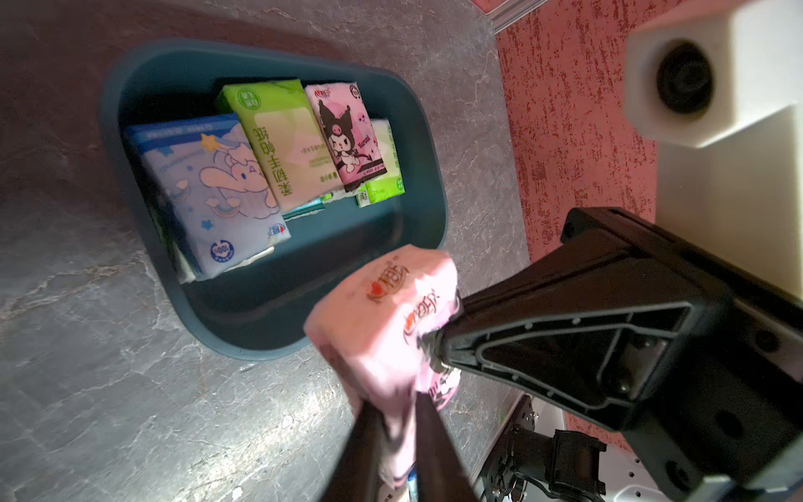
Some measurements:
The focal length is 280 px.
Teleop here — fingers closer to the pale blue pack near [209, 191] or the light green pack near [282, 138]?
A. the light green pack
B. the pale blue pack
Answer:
B. the pale blue pack
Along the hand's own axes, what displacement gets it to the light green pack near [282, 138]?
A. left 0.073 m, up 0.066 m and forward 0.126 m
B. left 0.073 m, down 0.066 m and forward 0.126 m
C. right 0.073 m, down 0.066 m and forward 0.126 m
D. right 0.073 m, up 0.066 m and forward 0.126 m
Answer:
A. left 0.073 m, up 0.066 m and forward 0.126 m
